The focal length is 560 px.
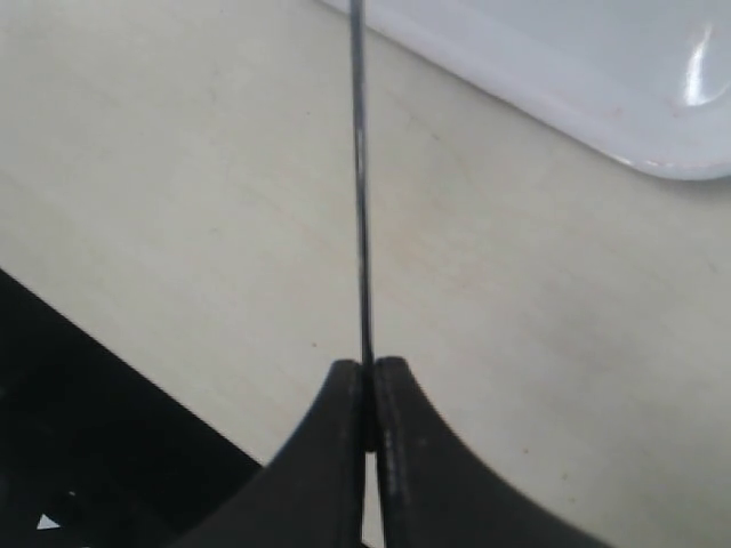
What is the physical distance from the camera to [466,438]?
0.20 meters

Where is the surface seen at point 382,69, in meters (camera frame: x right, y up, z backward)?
(0.006, 0.061, -0.188)

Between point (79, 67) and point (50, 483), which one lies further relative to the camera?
point (50, 483)

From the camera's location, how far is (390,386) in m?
0.10

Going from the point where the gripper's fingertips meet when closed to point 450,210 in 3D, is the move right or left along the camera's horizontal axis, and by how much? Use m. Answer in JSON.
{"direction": "right", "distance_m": 0.028}

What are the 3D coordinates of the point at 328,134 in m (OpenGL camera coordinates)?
(-0.012, 0.041, -0.197)

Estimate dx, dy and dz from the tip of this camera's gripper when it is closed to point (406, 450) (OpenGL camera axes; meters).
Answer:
(0.004, 0.005, 0.040)

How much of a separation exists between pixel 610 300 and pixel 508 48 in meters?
0.08

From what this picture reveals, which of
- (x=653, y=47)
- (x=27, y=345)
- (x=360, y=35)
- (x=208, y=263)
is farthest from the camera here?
(x=27, y=345)

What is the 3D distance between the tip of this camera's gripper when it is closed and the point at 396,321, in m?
0.08

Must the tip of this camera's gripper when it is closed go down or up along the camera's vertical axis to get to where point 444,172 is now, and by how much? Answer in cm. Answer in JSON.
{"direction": "up", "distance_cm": 6.0}

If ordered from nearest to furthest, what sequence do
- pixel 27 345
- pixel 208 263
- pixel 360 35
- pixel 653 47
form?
pixel 653 47 < pixel 360 35 < pixel 208 263 < pixel 27 345

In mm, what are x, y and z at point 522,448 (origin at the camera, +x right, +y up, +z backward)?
(55, -68, -196)

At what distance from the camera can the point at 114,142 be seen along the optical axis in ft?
0.74

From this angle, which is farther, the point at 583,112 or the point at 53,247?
the point at 53,247

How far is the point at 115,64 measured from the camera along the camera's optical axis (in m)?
0.22

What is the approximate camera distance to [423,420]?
0.293 ft

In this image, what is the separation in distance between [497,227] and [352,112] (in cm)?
6.3

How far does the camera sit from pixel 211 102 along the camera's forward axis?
8.20 inches

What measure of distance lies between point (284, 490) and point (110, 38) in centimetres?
20.3

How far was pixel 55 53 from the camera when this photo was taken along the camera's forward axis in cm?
22.6

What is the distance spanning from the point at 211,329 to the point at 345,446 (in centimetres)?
15.6

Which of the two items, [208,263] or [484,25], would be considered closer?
[484,25]

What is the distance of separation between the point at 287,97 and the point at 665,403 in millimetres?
160

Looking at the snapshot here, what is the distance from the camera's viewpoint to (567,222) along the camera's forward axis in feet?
0.58

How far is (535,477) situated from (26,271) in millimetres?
225

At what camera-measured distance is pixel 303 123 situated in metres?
0.20
